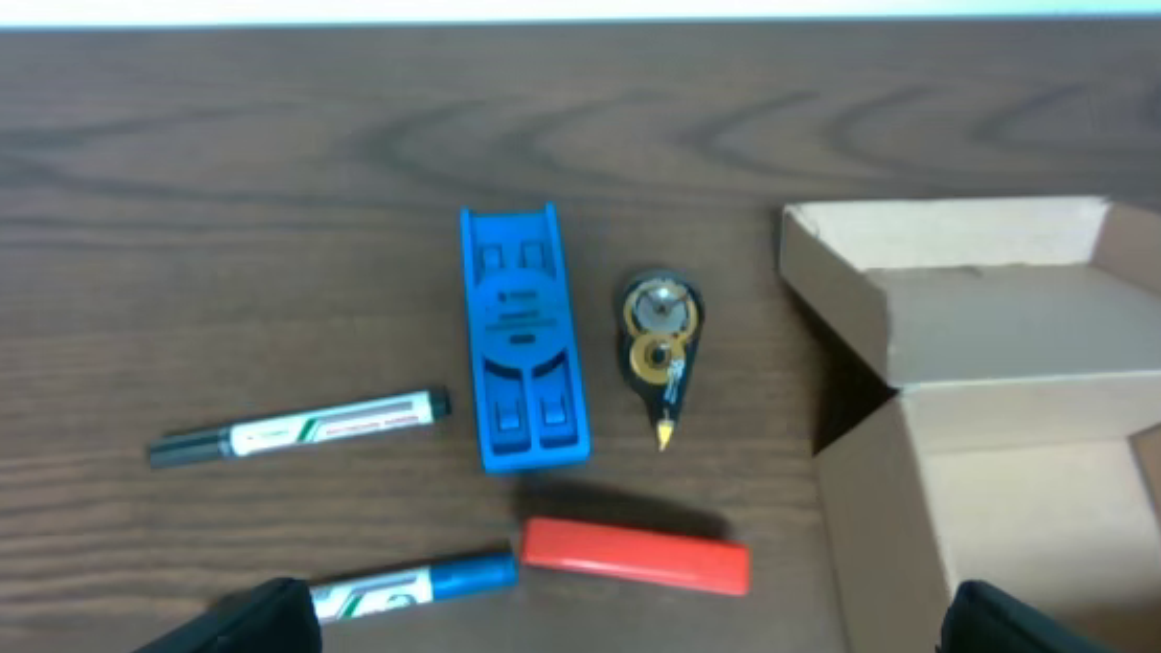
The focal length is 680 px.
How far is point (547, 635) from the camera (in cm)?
31.3
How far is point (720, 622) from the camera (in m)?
0.323
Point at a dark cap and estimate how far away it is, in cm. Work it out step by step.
Pixel: (191, 448)
Edge pixels: (148, 455), (227, 442)
Span in pixels = √((227 − 148)² + (455 − 442)²) = 80 px
Physical span ≈ 3.5 cm
Distance from the camera = focal length × physical span ÷ span in pixels = 680 × 3.5 ÷ 80 = 29.8 cm
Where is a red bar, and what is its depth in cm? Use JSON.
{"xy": [634, 555], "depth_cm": 29.5}
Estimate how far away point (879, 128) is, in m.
0.444
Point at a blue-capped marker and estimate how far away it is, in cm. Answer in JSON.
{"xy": [415, 591], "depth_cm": 30.4}
